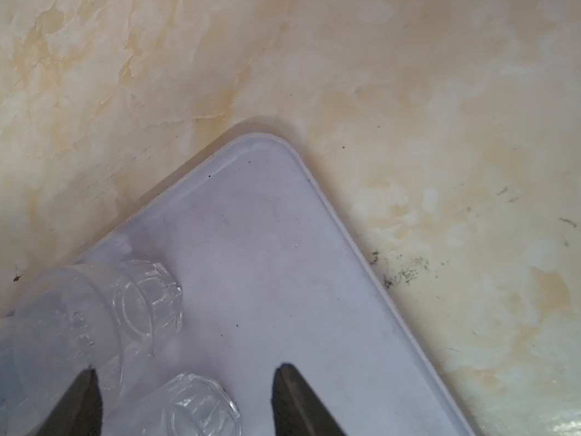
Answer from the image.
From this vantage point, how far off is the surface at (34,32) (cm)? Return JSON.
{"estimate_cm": 29.2}
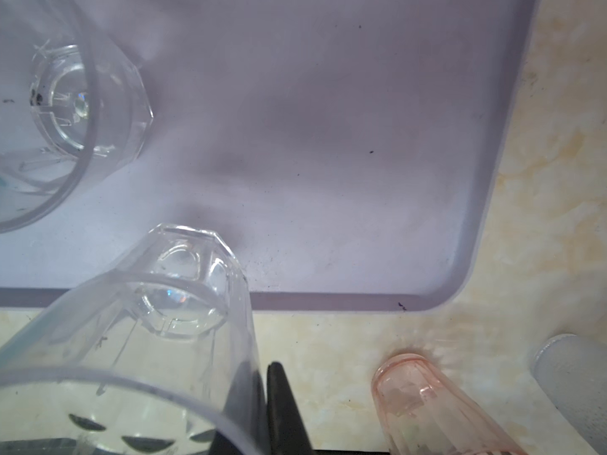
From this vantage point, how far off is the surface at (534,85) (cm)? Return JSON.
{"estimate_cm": 20.3}
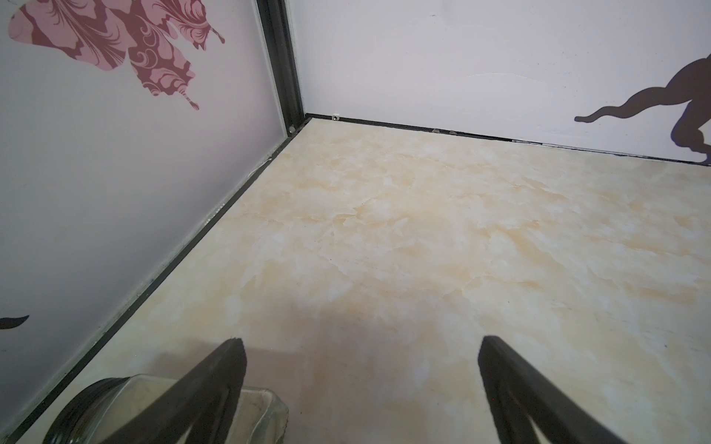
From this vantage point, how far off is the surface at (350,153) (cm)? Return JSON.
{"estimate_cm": 36.0}
